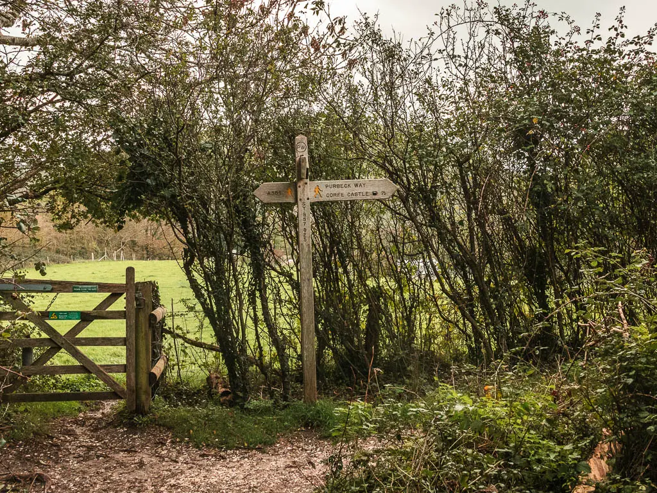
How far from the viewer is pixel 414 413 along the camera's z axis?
3.77 m

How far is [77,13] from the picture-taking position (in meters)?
6.84

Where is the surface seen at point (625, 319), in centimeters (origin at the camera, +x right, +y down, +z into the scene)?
(188, 46, 341)

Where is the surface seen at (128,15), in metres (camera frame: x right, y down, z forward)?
(-2.62, -3.03, 7.07)

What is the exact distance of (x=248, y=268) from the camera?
273 inches

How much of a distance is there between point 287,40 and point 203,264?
2991 millimetres

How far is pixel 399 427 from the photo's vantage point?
3777 mm

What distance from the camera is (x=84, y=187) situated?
7.33 meters

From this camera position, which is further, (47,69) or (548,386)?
(47,69)

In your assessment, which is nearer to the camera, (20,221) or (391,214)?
(20,221)

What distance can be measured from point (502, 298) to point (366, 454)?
14.5ft

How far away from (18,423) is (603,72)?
818 cm

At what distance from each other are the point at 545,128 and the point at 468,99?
1.05m

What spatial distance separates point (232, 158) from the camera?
259 inches

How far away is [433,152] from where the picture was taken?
703cm

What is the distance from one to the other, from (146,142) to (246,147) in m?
1.17

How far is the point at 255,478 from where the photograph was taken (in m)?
4.86

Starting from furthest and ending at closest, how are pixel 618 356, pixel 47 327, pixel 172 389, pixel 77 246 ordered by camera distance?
1. pixel 77 246
2. pixel 172 389
3. pixel 47 327
4. pixel 618 356

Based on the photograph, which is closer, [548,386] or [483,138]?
[548,386]

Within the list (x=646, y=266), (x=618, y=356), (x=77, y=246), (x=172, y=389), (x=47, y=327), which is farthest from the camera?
(x=77, y=246)

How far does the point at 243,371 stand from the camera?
6.83m

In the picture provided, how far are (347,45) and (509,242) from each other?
3.46 metres

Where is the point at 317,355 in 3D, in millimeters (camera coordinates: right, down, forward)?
(-147, 1524, 7516)
